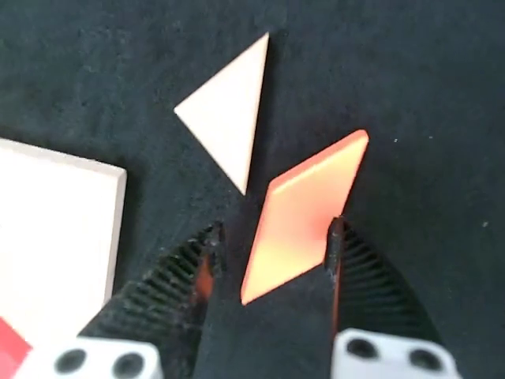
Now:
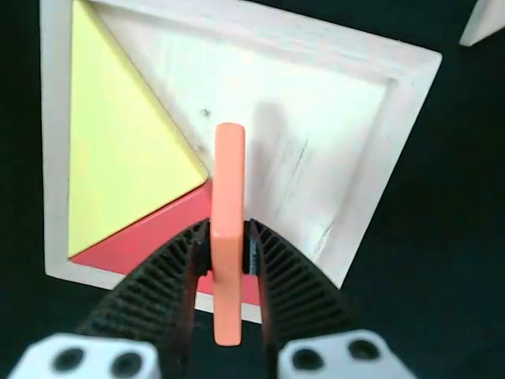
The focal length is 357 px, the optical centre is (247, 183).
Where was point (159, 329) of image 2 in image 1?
on the gripper
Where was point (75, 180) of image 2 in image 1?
out of view
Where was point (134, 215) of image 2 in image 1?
out of view
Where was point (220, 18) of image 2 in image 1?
out of view
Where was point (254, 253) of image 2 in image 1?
on the gripper
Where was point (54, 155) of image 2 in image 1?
out of view
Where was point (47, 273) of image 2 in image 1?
out of view
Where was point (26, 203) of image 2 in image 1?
out of view
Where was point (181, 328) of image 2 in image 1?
on the gripper
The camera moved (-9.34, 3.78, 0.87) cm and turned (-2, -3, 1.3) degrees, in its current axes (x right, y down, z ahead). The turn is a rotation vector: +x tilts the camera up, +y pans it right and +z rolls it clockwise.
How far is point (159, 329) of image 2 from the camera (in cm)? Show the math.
Same point in image 1: it moves with the camera, so can't triangulate
Depth ≈ 8.2 cm
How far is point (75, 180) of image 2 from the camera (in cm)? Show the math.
Same point in image 1: out of view, so can't triangulate
Depth ≈ 14.1 cm
